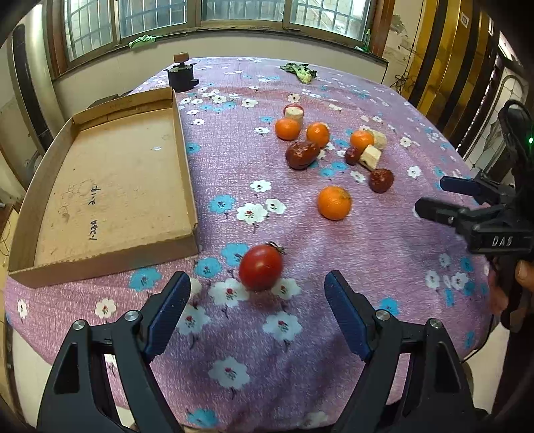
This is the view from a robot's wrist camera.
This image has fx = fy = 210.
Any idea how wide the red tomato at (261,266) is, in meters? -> From the image, the width of the red tomato at (261,266) is estimated at 0.030 m.
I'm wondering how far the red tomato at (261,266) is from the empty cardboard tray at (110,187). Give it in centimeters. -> The distance of the empty cardboard tray at (110,187) from the red tomato at (261,266) is about 18.4 cm.
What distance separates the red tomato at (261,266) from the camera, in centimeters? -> The red tomato at (261,266) has a depth from the camera of 12.9 cm.
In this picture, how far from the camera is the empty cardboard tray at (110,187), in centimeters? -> From the lens, the empty cardboard tray at (110,187) is about 18.3 cm away.
